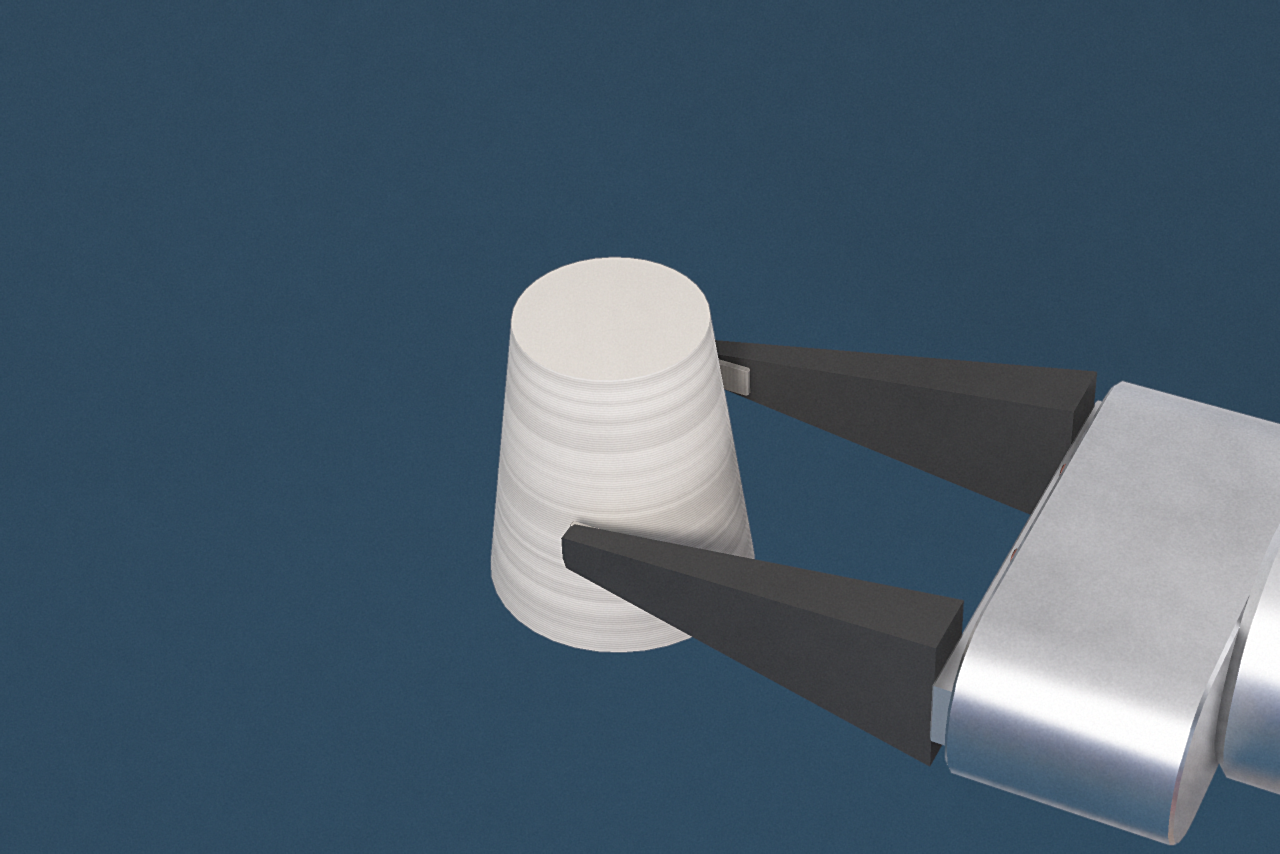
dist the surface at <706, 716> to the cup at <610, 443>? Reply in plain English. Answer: Measured in 3D, the distance from the surface at <706, 716> to the cup at <610, 443> is 1.64 m.
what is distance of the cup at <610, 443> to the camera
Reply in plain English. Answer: From the lens, the cup at <610, 443> is about 0.71 m away.
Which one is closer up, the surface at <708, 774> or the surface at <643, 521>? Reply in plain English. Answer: The surface at <708, 774> and the surface at <643, 521> differ in depth, and the closer of them is the surface at <643, 521>.
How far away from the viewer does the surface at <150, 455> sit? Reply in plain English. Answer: The surface at <150, 455> appears at a camera distance of 2.56 m.
